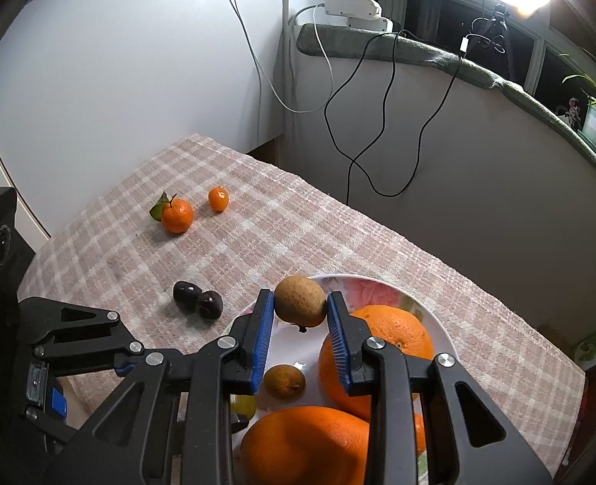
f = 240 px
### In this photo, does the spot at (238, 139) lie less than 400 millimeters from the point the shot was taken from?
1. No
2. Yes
1. No

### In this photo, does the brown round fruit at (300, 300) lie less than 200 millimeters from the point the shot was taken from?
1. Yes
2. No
1. Yes

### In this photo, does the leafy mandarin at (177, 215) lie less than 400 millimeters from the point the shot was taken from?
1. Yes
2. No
1. Yes

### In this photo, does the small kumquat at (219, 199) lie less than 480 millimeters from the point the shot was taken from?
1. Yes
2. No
1. Yes

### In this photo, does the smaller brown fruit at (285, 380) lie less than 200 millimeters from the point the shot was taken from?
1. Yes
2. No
1. Yes

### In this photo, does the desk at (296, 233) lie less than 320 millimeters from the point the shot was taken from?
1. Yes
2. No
1. Yes

